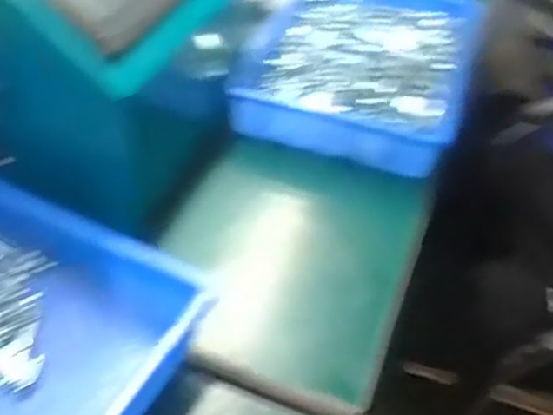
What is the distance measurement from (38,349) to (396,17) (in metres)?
0.697

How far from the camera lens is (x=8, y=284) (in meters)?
0.573

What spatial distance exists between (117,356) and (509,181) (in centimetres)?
73.5

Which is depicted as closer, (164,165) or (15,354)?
(15,354)

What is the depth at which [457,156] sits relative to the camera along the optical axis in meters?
1.106

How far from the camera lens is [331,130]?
758 millimetres

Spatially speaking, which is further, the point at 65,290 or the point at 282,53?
the point at 282,53

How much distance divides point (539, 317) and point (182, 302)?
60.6 centimetres

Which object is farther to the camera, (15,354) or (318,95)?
(318,95)

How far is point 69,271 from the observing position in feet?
1.918

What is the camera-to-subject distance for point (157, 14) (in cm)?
59.2

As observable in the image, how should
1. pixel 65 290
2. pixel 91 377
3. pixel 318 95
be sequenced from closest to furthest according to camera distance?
1. pixel 91 377
2. pixel 65 290
3. pixel 318 95

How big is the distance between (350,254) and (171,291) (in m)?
0.340

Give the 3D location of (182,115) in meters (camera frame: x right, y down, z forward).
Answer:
(-0.115, -0.112, 0.824)

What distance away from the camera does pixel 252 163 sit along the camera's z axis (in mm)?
837

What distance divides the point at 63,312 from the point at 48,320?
0.014 metres

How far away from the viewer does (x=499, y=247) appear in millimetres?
1084

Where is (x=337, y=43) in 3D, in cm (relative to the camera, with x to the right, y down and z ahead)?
(8.1, -22.0, 92.7)

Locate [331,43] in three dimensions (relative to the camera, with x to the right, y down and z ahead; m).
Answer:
(0.073, -0.222, 0.936)

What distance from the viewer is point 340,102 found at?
810 millimetres

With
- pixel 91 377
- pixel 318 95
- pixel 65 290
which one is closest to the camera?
pixel 91 377

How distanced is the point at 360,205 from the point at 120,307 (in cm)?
34.7

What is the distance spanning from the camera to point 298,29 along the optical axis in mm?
947
